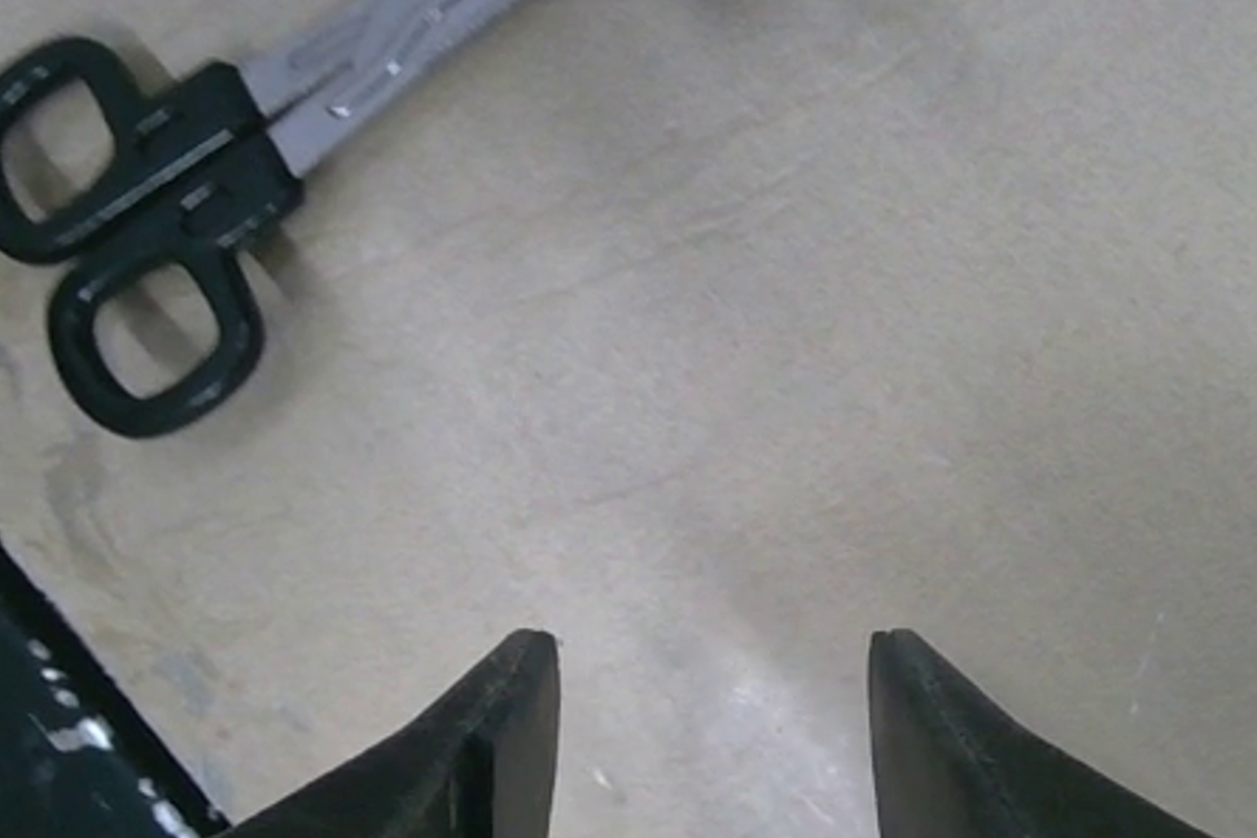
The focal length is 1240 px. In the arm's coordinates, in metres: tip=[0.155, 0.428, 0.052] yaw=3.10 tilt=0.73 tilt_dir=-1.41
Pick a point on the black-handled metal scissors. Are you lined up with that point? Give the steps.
Black-handled metal scissors: at (222, 140)
Where the gripper would land if lowered straight down: (764, 575)
Gap right in the picture ≈ -0.080 m
Gap up in the picture ≈ 0.066 m
Picture right, in the arm's axes = (cos(yaw), sin(yaw)) = (cos(3.10), sin(3.10)) = (-0.999, 0.042)
Picture up, in the arm's axes = (-sin(yaw), cos(yaw)) = (-0.042, -0.999)
Move = gap right * picture right + gap up * picture up = -0.080 * (-0.999, 0.042) + 0.066 * (-0.042, -0.999) = (0.077, -0.069) m
New position = tip + move = (0.155, 0.428) + (0.077, -0.069) = (0.232, 0.359) m
Distance to move = sqrt(0.077^2 + (-0.069)^2) = 0.103 m
Lined up (within 0.02 m)? 0.103 >= 0.02, so no
